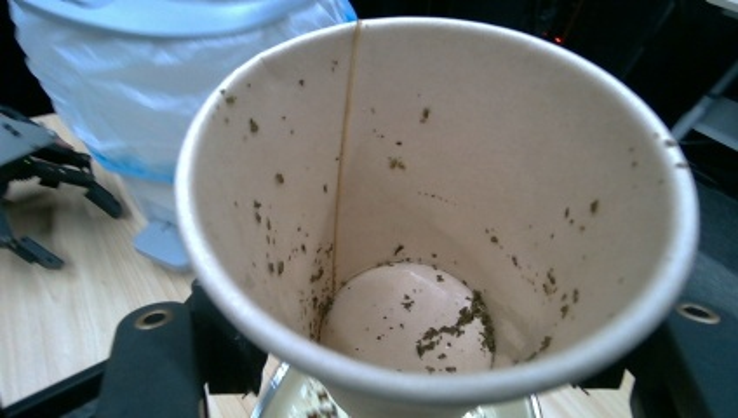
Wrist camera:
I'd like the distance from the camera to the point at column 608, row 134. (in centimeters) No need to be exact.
8
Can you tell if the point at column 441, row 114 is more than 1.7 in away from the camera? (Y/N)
Y.
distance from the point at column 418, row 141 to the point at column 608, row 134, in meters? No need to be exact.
0.05
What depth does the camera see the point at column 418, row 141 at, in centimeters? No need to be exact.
12
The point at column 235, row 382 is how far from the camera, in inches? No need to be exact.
3
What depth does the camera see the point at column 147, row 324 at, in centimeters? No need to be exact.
6
